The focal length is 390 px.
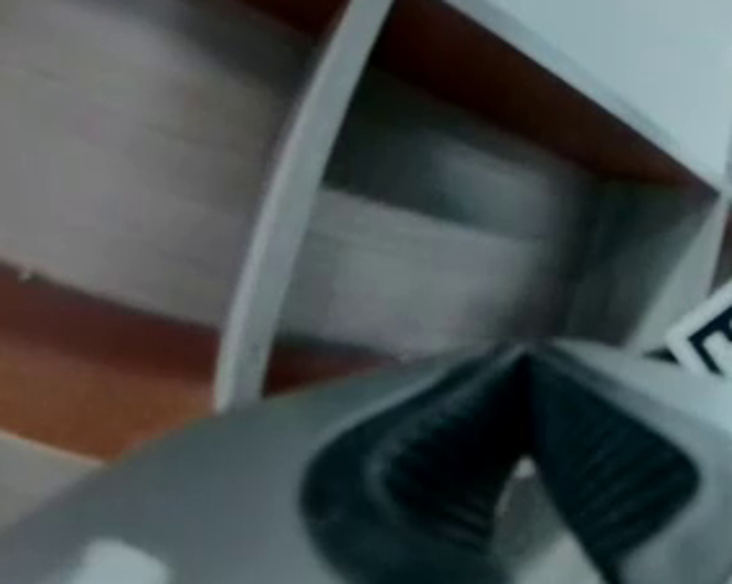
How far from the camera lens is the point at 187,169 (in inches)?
9.22

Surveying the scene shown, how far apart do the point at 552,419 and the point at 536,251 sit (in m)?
0.269

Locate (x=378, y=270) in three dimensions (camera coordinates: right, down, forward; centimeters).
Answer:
(0.9, -1.6, 30.0)

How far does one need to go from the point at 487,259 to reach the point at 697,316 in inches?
7.65

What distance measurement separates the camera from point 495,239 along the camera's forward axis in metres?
0.320

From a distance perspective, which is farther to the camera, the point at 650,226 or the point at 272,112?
the point at 650,226

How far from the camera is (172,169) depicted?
0.232 meters

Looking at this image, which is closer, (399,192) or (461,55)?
(461,55)

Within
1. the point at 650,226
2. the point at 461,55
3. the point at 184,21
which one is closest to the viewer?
the point at 461,55

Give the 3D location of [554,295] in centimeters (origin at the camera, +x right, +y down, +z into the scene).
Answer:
(17.9, 1.2, 36.0)

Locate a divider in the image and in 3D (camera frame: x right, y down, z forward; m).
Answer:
(301, 174), at (-0.022, -0.037, 0.130)

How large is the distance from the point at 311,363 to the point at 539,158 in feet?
0.804

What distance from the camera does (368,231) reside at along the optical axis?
0.288 metres

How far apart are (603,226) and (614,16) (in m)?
0.236

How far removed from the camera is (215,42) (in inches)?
8.23

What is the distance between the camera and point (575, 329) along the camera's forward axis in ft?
1.176

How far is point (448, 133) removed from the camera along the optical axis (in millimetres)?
276

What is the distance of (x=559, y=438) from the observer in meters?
0.096
